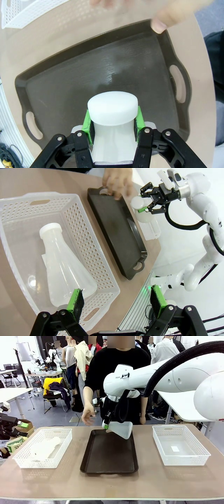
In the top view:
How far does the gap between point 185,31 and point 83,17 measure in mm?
236

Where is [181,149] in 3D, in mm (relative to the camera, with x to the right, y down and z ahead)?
(51, 46, 76)

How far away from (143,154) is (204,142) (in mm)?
329

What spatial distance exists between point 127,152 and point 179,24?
27.6 cm

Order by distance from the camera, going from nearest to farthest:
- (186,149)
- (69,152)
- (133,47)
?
(186,149)
(69,152)
(133,47)

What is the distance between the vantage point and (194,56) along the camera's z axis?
24.0 cm

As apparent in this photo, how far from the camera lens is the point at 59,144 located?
0.296 feet

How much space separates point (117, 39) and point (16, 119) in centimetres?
39.6

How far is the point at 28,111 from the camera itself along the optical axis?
0.295 meters

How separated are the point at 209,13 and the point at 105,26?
138.7cm

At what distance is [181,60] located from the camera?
246 mm

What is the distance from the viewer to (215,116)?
25.4 centimetres

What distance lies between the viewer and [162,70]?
0.251 m

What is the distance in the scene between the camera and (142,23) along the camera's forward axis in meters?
0.219

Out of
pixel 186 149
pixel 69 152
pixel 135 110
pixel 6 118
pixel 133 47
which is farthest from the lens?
pixel 6 118

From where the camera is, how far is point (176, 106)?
25.8 cm

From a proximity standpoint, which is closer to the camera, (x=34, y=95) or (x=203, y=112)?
(x=203, y=112)

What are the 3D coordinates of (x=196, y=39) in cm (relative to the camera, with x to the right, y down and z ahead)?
(19.6, -11.2, 23.3)

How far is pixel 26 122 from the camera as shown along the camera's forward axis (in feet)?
0.911

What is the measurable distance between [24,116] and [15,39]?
229 mm

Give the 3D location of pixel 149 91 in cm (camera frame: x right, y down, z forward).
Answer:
(7.7, 1.0, 26.1)

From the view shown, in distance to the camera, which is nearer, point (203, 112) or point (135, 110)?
point (135, 110)

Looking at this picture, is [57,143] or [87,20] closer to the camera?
[57,143]
